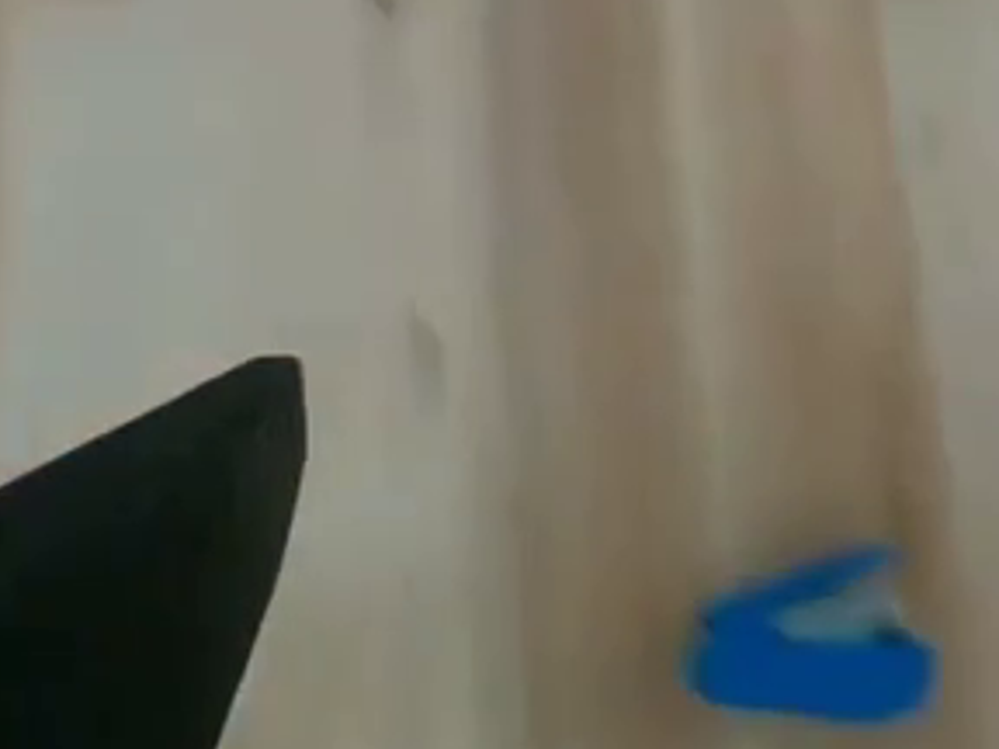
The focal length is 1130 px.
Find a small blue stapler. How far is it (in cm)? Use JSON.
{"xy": [816, 646], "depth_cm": 18.3}
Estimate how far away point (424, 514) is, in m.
0.20
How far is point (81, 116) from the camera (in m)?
0.22
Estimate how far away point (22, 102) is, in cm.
21.7
